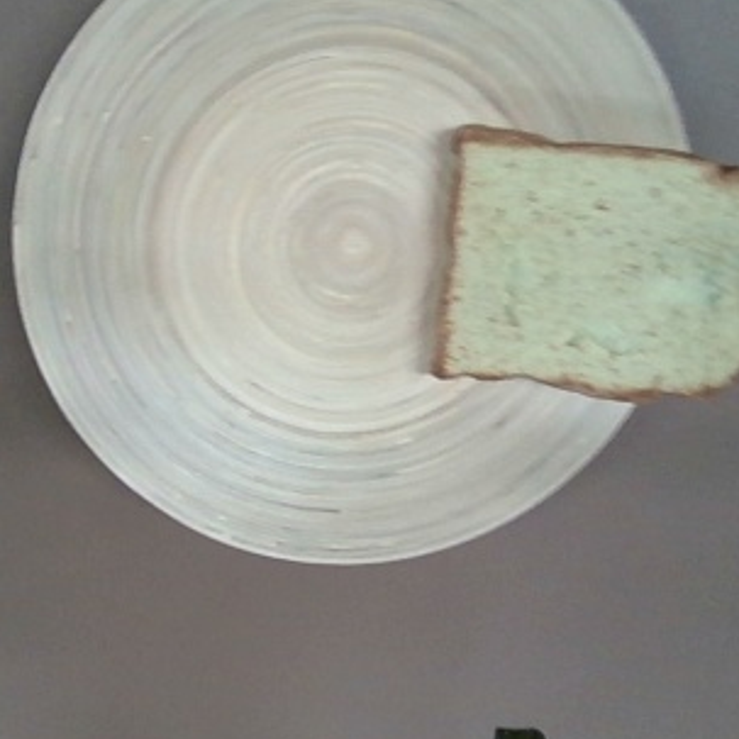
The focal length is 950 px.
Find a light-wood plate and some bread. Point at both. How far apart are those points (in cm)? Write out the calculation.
Light-wood plate: at (249, 286), depth: about 45.6 cm
Bread: at (606, 267), depth: about 41.5 cm
Gap across the image: about 15.8 cm
Depth gap = 45.6 - 41.5 = 4.1 cm
Straight-line distance = sqrt(gap across the image^2 + depth gap^2) = sqrt(15.8^2 + 4.1^2) = 16.3 cm
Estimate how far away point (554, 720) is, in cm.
55.4
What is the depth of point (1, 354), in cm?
47.6
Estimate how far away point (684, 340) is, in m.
0.415
